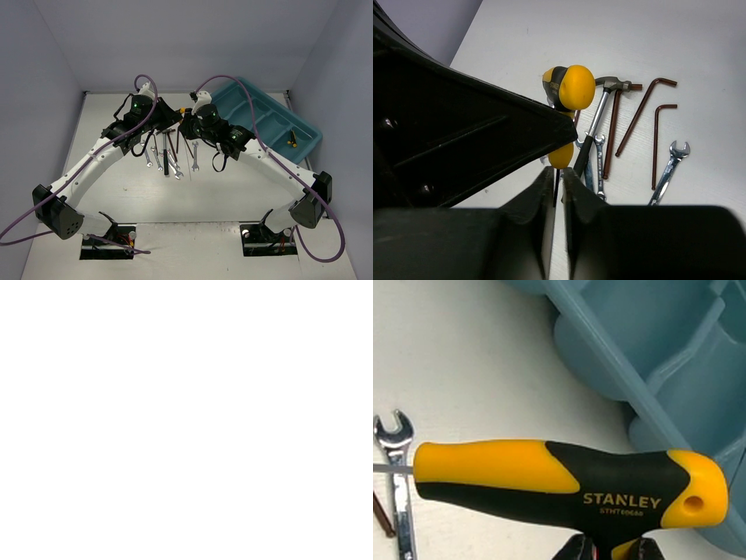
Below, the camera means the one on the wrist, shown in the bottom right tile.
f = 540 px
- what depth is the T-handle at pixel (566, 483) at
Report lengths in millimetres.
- approximately 125 millimetres
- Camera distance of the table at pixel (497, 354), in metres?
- approximately 0.482 metres
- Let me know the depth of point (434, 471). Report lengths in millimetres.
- approximately 133 millimetres
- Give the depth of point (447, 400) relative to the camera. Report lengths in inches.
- approximately 17.6 inches
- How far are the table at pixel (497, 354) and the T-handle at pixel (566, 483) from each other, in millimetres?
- approximately 368 millimetres
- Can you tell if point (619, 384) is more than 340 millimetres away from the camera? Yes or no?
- yes
